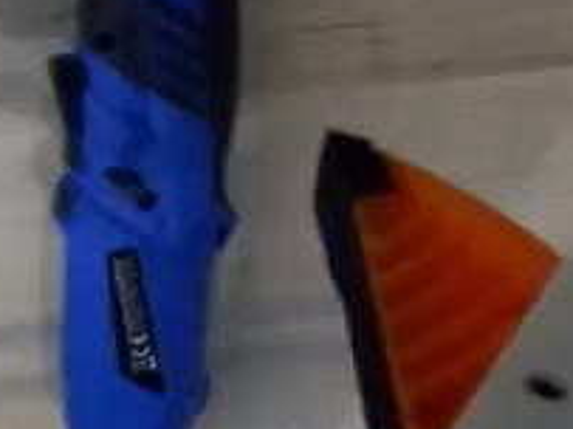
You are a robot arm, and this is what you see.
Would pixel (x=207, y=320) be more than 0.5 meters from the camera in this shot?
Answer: no
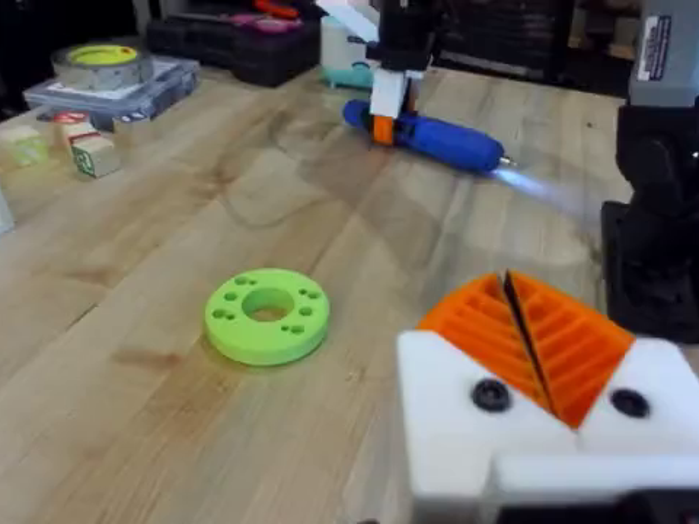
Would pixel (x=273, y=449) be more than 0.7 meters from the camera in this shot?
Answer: no
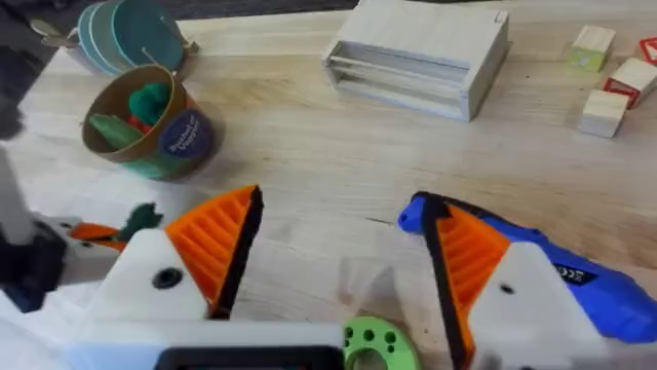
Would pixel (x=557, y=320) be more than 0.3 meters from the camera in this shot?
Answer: no
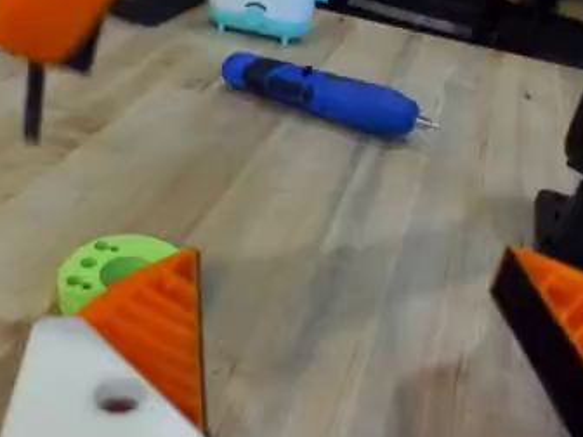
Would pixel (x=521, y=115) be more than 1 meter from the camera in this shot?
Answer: no
